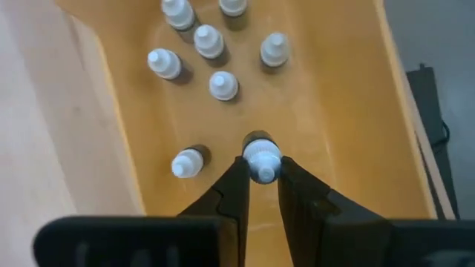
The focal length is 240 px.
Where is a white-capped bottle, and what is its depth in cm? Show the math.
Location: (210, 45)
Edge pixels: (201, 54), (222, 36)
Size in pixels = sqrt((222 - 201)**2 + (54 - 36)**2) = 28 px
Actual size ~ 1.7 cm
Distance = focal length * actual size / size in pixels = 240 * 1.7 / 28 = 14.6 cm
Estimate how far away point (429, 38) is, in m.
0.907
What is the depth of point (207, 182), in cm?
18.4
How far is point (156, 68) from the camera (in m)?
0.144
